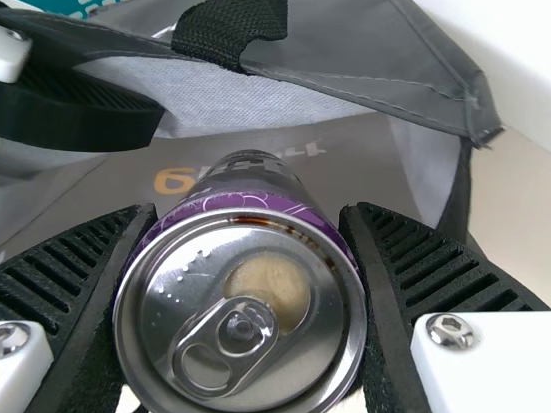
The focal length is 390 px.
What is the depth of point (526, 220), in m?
0.354
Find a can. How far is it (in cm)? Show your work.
Pixel: (240, 320)
Endpoints: (133, 389), (339, 236)
Apparent size = sqrt((339 - 133)^2 + (389 - 236)^2) = 257 px
Real size ≈ 5.5 cm
Depth = focal length * real size / apparent size = 390 * 5.5 / 257 = 8.3 cm
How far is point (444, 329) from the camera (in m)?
0.064
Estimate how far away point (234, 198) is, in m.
0.086
